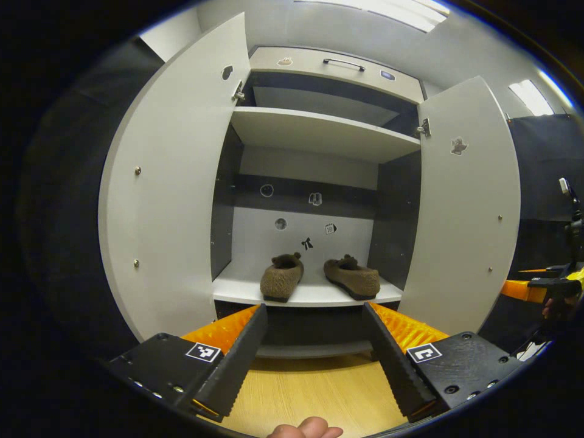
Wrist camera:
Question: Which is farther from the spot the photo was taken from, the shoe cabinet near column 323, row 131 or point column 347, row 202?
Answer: point column 347, row 202

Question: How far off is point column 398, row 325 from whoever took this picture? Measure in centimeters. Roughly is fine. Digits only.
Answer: 9

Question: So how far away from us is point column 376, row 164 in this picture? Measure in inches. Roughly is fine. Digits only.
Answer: 26

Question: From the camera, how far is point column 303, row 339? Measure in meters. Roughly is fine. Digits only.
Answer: 0.48

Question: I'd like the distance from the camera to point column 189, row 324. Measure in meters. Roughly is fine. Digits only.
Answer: 0.25

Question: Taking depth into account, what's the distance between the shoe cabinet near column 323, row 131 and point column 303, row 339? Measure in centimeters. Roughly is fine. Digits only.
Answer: 67

